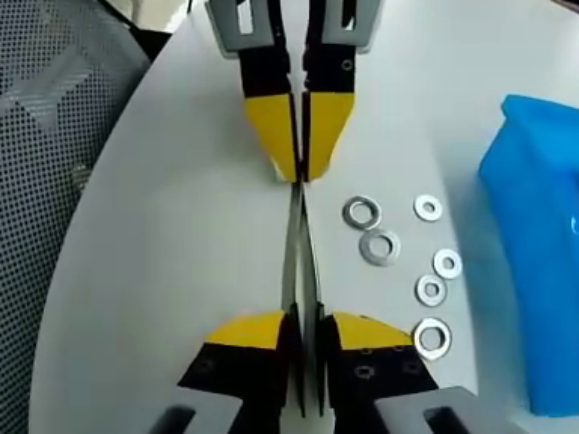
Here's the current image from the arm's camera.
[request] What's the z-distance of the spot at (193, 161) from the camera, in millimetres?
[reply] 171 millimetres
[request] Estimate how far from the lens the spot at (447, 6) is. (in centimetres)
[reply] 30.7 centimetres
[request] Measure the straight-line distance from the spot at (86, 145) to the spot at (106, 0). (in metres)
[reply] 0.115 metres
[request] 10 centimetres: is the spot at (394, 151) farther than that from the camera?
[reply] yes
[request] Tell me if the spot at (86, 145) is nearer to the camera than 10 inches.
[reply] yes
